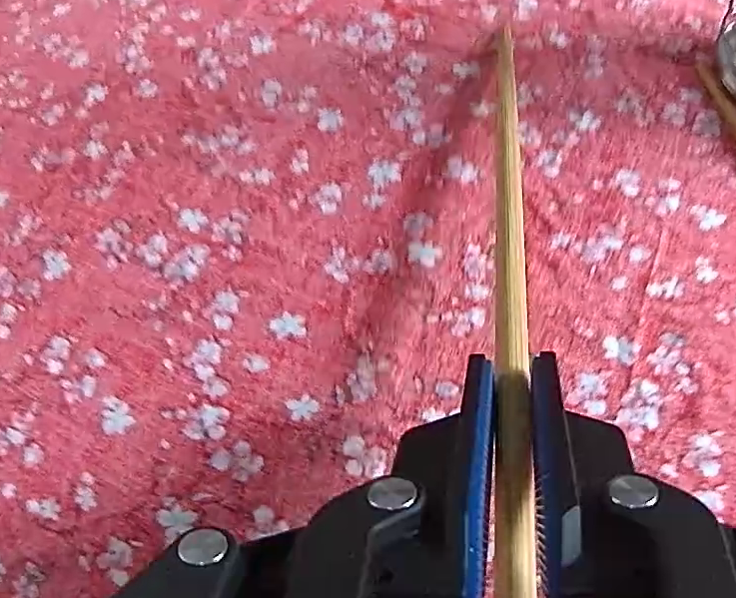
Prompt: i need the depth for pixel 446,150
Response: 213mm.

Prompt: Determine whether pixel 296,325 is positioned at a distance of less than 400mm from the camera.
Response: Yes.

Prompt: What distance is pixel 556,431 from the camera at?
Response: 94mm.

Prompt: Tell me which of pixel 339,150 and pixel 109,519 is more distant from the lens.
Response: Pixel 339,150.

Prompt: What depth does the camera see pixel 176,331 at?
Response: 181mm.

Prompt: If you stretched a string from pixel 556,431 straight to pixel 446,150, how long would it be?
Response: 141mm.

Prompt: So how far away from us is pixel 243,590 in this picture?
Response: 75mm.

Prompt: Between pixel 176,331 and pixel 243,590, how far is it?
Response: 116mm.

